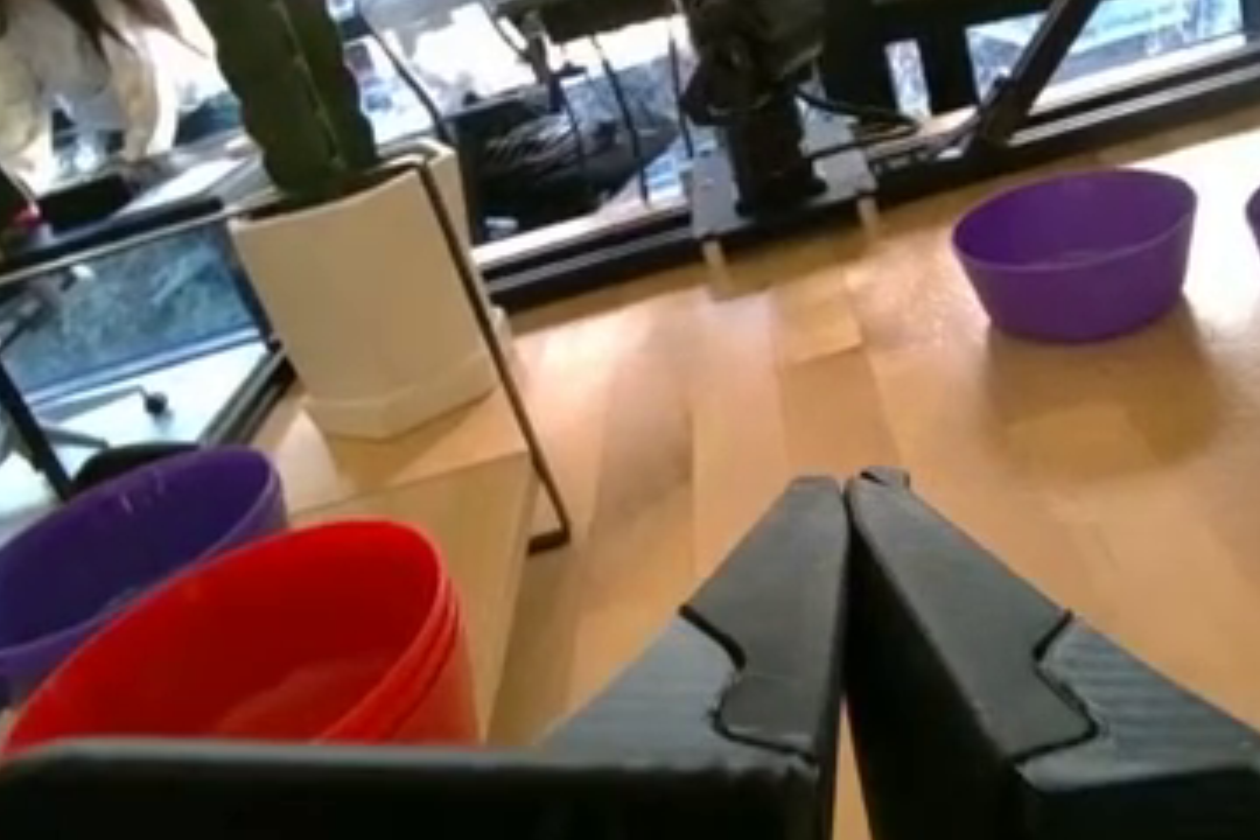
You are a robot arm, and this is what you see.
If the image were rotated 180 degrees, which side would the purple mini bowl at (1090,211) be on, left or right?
left
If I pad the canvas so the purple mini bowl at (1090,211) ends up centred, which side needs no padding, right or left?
left
